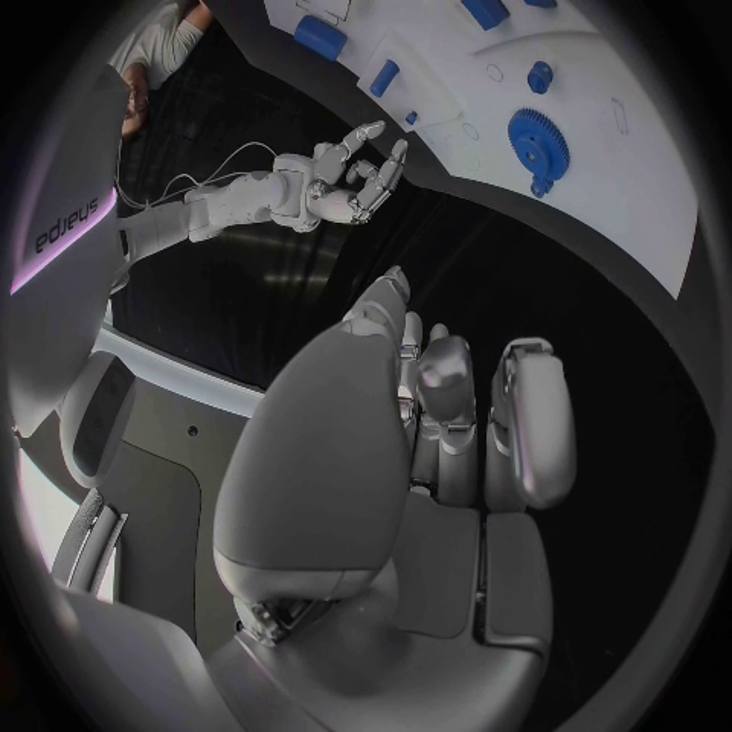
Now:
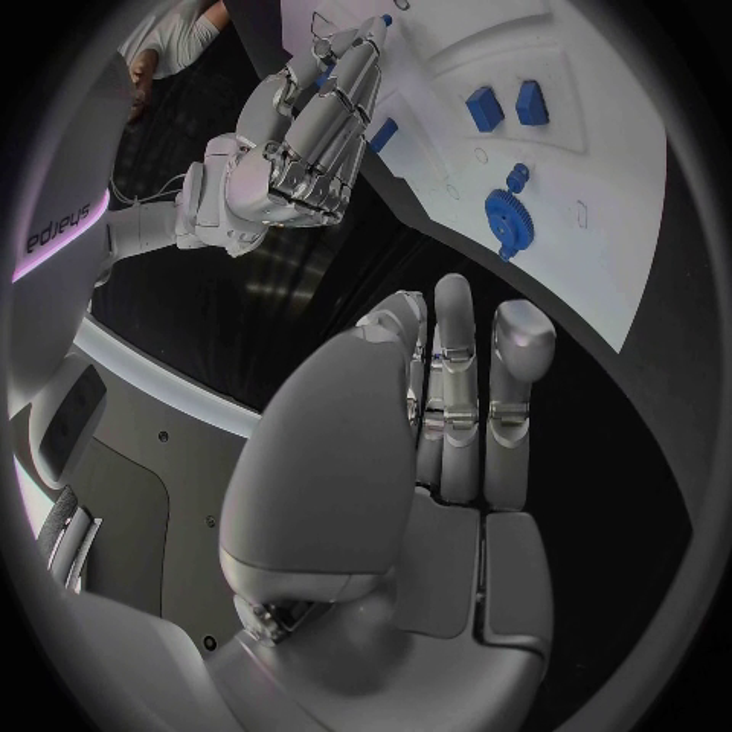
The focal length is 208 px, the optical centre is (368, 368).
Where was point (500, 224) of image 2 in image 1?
[530, 148]
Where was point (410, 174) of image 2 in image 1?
[421, 123]
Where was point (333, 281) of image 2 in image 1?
[351, 259]
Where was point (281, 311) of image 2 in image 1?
[298, 299]
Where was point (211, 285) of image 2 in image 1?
[227, 282]
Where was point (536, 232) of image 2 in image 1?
[571, 153]
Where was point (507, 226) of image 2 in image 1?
[537, 148]
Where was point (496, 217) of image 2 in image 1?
[523, 140]
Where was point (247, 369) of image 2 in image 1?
[272, 361]
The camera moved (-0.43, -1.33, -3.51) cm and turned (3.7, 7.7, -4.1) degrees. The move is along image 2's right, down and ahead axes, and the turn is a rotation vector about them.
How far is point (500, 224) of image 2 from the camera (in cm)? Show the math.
Same point in image 1: (530, 148)
Lens distortion: too large to triangulate
Depth by eye ≈ 16.2 cm
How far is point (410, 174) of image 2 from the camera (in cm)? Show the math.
Same point in image 1: (421, 123)
Lens distortion: too large to triangulate
Depth by eye ≈ 27.0 cm
